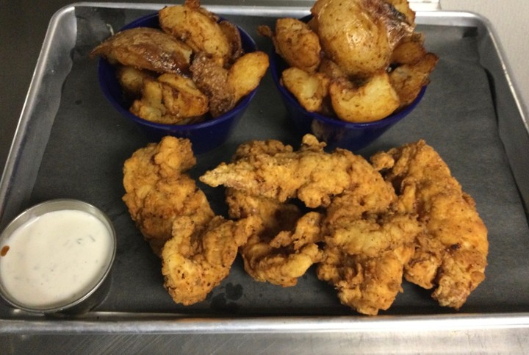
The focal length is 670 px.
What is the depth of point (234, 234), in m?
0.382
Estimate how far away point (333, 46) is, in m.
0.404
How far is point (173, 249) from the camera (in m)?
0.375
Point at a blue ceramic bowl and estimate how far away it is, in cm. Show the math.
Location: (190, 131)
Opposite edges: (98, 71), (234, 127)
Apparent size = sqrt((234 - 98)^2 + (127 - 71)^2) = 147 px
Real size: about 9.3 cm
Depth = focal length * real size / apparent size = 670 * 9.3 / 147 = 42.4 cm
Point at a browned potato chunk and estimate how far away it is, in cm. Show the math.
Location: (145, 51)
Opposite edges: (95, 47), (190, 56)
Apparent size = sqrt((190 - 95)^2 + (56 - 47)^2) = 95 px
Real size: about 5.6 cm
Depth = focal length * real size / apparent size = 670 * 5.6 / 95 = 39.5 cm
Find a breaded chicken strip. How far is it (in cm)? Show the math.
Location: (289, 174)
Opposite edges: (200, 178), (354, 170)
Apparent size = sqrt((354 - 200)^2 + (178 - 170)^2) = 154 px
Real size: about 9.2 cm
Depth = focal length * real size / apparent size = 670 * 9.2 / 154 = 40.0 cm
